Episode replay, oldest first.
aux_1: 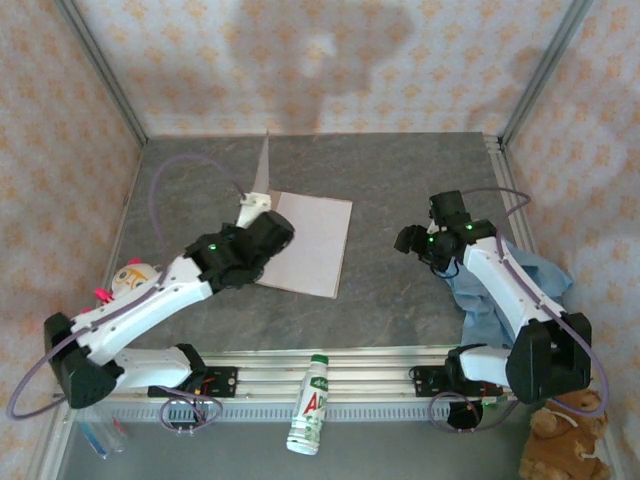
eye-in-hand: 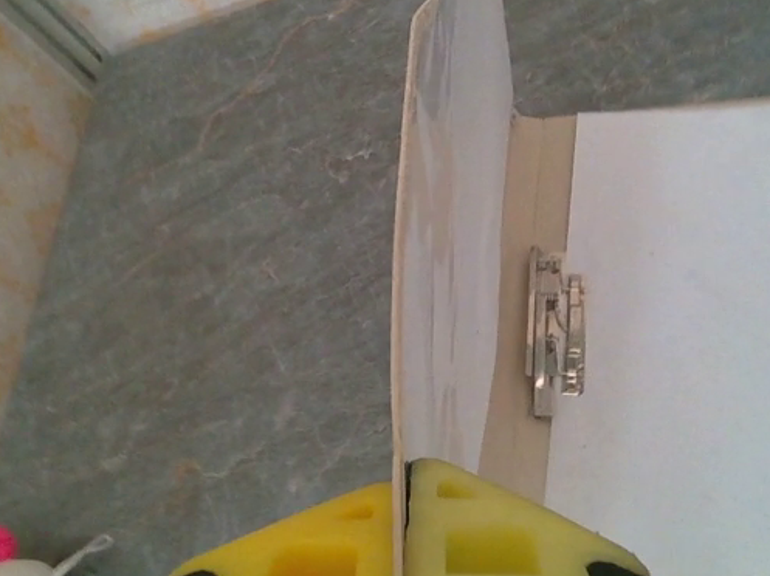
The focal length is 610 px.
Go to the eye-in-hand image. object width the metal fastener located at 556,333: 30mm.
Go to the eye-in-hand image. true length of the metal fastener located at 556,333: 85mm.
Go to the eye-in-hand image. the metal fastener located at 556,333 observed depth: 327mm.
